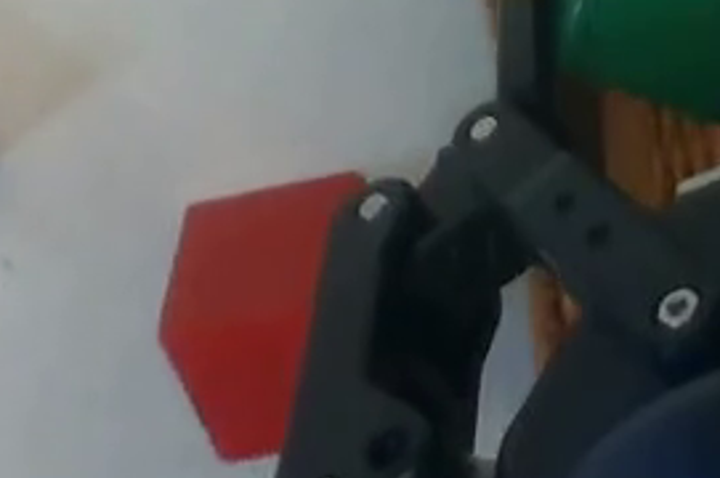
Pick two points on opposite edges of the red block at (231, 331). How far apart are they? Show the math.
True size ~ 6.5 cm
Edges: (202, 423), (279, 186)
Apparent size = sqrt((279 - 202)**2 + (423 - 186)**2) = 249 px
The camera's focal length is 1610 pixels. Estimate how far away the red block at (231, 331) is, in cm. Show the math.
Distance from the camera = focal length * true size / apparent size = 1610 * 6.5 / 249 = 42.0 cm
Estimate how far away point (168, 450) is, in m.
0.49
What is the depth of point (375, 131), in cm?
42.5
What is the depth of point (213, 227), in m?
0.43
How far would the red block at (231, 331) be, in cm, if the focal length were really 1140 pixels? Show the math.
Distance from the camera = focal length * true size / apparent size = 1140 * 6.5 / 249 = 29.8 cm
